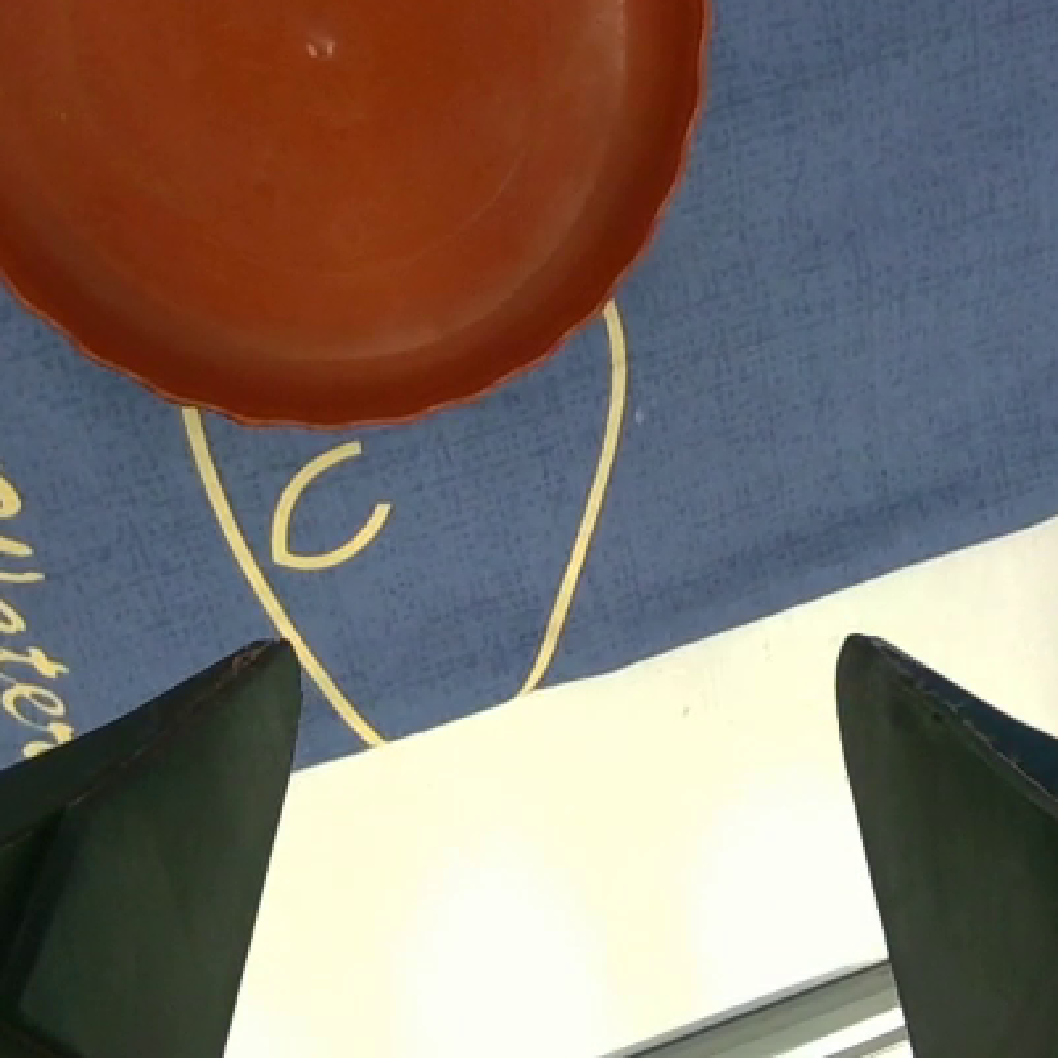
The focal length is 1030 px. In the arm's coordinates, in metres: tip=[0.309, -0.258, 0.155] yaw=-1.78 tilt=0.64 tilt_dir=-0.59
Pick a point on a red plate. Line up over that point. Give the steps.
Red plate: at (317, 159)
Going straight down, the gripper lands at: (434, 466)
Gap right in the picture ≈ -0.025 m
Gap up in the picture ≈ 0.076 m
Picture right, in the arm's axes = (cos(yaw), sin(yaw)) = (cos(-1.78), sin(-1.78)) = (-0.208, -0.978)
Picture up, in the arm's axes = (-sin(yaw), cos(yaw)) = (0.978, -0.208)
Move = gap right * picture right + gap up * picture up = -0.025 * (-0.208, -0.978) + 0.076 * (0.978, -0.208) = (0.080, 0.009) m
Goal = tip + move = (0.309, -0.258) + (0.080, 0.009) = (0.389, -0.249) m
Length of the move = sqrt(0.080^2 + 0.009^2) = 0.081 m
Lined up before the move (within 0.02 m)? 0.081 >= 0.02, so no
